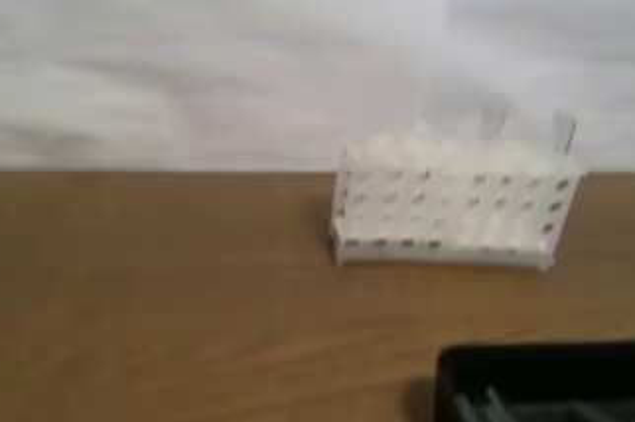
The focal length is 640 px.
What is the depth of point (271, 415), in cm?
37.0
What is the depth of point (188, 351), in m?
0.413
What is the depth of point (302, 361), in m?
0.411
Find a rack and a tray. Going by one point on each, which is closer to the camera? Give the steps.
Rack: at (454, 200), depth ≈ 49.5 cm
Tray: at (620, 373), depth ≈ 38.4 cm
Depths: 38.4 < 49.5
Answer: tray
